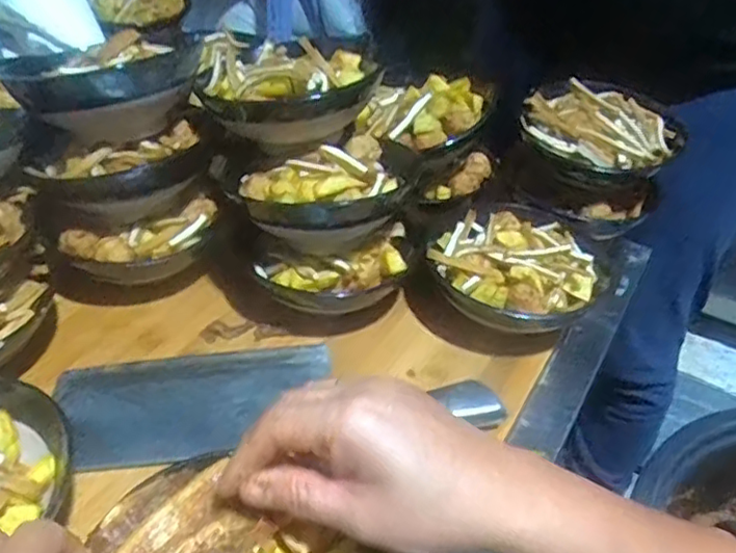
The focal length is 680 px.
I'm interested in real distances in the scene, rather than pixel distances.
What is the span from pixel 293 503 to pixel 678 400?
132.4cm

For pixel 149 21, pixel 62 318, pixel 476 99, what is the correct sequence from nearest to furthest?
pixel 62 318, pixel 476 99, pixel 149 21

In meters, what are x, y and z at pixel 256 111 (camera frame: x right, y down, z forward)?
(-0.075, -0.110, 0.453)

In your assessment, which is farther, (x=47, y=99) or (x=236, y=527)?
(x=47, y=99)

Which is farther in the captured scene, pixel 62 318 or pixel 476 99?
pixel 476 99

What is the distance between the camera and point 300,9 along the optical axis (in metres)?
1.444

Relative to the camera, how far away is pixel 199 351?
0.462m

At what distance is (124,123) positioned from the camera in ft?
1.521

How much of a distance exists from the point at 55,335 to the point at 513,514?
1.126ft

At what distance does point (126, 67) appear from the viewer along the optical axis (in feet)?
1.461

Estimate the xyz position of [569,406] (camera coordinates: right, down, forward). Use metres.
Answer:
(0.133, 0.086, 0.448)

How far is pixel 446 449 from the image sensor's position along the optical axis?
10.02 inches

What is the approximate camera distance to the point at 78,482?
37.3 cm

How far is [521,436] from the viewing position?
43.0cm

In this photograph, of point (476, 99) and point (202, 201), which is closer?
point (202, 201)

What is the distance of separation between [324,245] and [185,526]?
0.208 meters

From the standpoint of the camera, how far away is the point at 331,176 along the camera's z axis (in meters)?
0.432

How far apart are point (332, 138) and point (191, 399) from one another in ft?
0.649

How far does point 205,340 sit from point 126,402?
0.227 ft

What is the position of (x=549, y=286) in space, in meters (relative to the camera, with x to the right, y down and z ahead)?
(0.122, 0.007, 0.456)

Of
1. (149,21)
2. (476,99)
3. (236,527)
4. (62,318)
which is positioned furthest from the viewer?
(149,21)

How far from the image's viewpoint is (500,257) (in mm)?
470

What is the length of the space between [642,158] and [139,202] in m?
0.385
